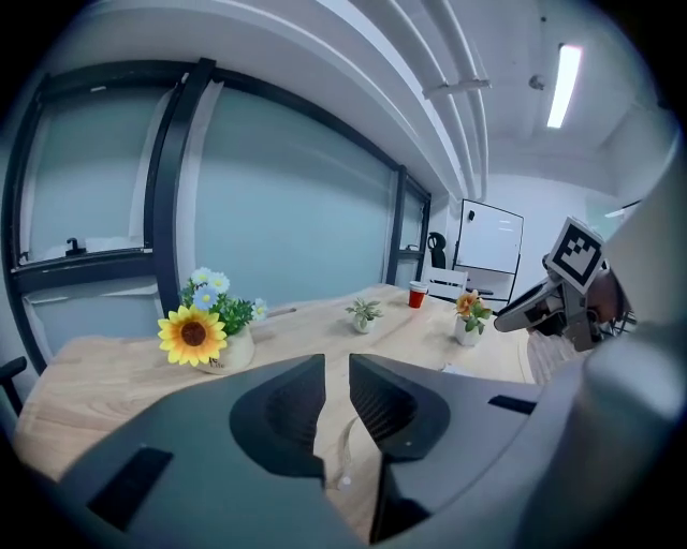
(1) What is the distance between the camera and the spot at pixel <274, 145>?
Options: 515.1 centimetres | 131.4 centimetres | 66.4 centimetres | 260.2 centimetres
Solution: 66.4 centimetres
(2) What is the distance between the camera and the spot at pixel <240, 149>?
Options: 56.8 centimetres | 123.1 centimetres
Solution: 56.8 centimetres
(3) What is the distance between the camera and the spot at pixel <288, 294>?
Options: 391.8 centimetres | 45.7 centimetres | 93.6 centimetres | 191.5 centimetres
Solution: 93.6 centimetres
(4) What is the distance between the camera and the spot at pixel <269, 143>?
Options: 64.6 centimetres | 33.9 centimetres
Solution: 64.6 centimetres
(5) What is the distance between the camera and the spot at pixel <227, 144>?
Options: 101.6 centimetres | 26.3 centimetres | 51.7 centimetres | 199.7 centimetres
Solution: 51.7 centimetres
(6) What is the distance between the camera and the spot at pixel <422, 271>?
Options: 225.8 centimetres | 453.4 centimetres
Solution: 225.8 centimetres
